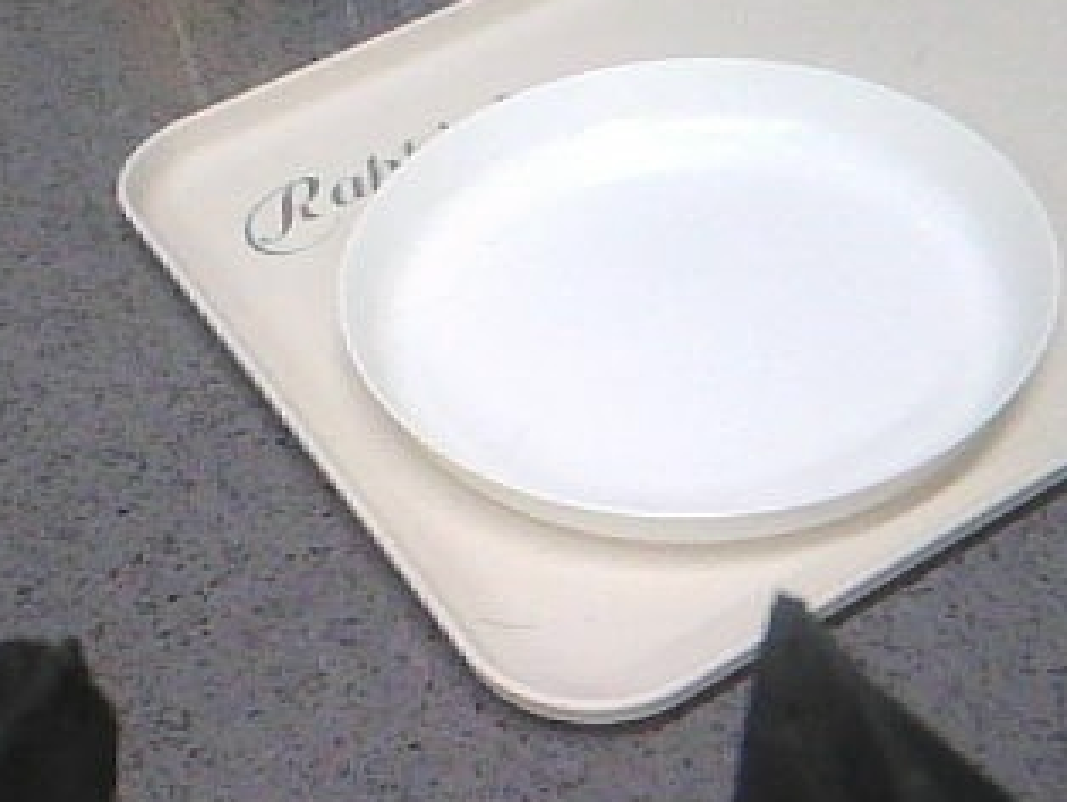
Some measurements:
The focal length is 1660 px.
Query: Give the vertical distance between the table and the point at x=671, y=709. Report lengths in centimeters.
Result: Approximately 0.0 cm.
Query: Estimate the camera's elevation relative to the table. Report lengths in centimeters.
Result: Approximately 29.8 cm.
